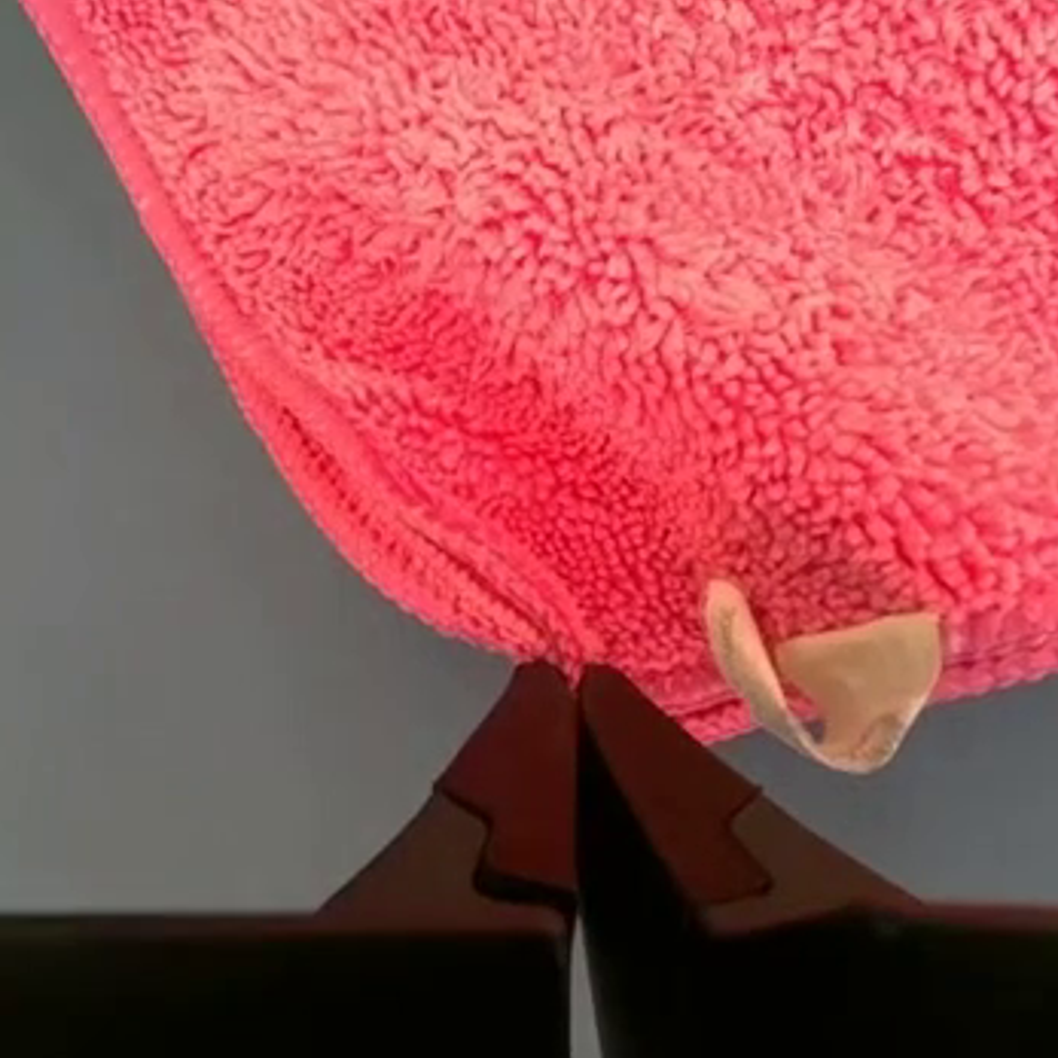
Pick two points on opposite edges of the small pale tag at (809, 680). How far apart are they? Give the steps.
Real span ≈ 2.2 cm
Opposite edges: (722, 666), (926, 699)
Apparent span = √((926 - 722)² + (699 - 666)²) = 207 px
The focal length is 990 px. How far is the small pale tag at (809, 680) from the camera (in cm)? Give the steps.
Depth = focal length · real span / apparent span = 990 · 2.2 / 207 = 10.5 cm
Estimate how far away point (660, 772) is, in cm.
7.8
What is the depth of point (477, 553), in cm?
12.4
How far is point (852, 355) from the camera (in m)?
0.111
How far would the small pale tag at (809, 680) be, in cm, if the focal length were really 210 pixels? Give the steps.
Depth = focal length · real span / apparent span = 210 · 2.2 / 207 = 2.2 cm
